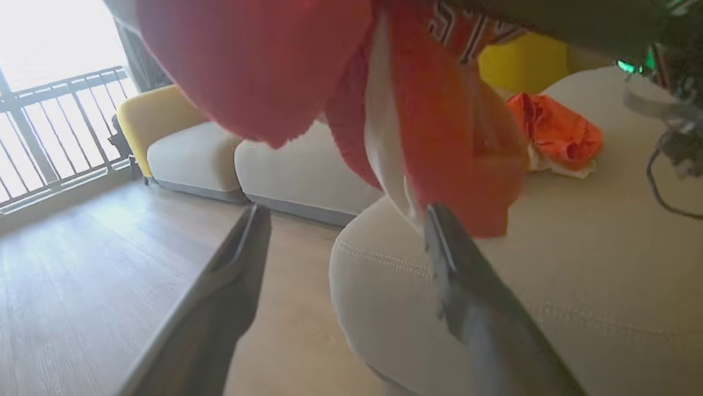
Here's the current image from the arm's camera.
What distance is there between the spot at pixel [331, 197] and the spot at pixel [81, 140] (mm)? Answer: about 2688 millimeters
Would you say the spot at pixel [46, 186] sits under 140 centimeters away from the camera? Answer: no
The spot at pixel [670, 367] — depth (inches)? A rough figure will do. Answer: about 13 inches
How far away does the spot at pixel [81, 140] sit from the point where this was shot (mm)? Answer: about 3041 millimeters
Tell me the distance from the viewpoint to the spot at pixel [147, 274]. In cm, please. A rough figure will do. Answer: about 153 centimeters
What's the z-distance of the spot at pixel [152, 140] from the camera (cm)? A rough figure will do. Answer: about 248 centimeters
